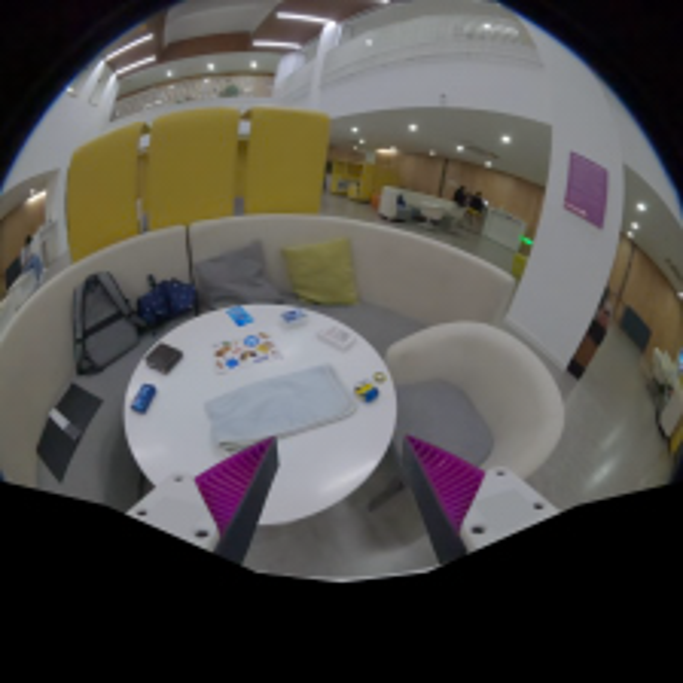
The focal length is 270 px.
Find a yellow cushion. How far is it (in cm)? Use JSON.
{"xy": [318, 269], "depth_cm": 151.1}
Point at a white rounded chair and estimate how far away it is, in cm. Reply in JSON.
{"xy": [474, 382], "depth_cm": 102.1}
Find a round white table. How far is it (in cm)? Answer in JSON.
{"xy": [190, 452], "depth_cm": 50.7}
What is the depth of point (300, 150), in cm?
139.3
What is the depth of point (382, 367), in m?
0.838
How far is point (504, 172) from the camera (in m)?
5.865
